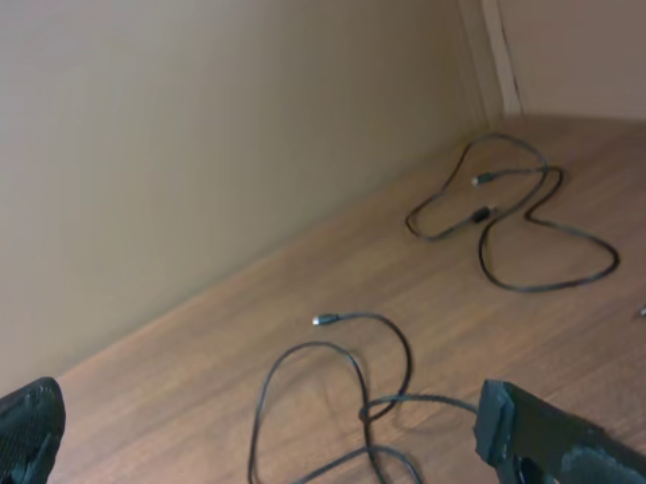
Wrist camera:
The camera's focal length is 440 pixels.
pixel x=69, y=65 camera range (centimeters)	50.0
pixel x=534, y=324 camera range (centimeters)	36.2
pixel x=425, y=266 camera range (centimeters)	48.1
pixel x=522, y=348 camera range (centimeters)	34.8
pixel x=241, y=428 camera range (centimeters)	38.6
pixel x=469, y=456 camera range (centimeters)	29.2
